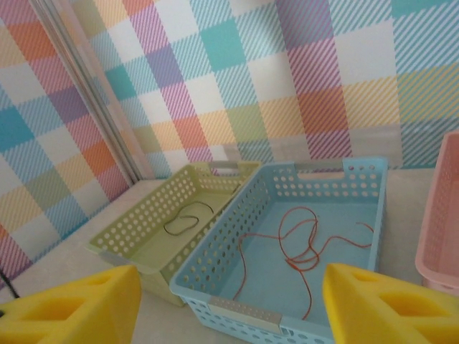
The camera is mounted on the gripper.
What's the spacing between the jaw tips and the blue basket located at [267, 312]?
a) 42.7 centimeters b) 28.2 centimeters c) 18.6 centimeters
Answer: c
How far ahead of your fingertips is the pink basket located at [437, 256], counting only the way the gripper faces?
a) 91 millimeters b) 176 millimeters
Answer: b
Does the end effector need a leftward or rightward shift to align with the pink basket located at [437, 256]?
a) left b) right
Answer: b
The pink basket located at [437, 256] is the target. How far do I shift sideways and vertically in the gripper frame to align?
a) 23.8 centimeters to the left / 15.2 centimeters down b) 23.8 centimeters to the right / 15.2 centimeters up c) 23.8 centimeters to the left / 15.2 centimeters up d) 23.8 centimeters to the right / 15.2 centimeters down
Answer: d
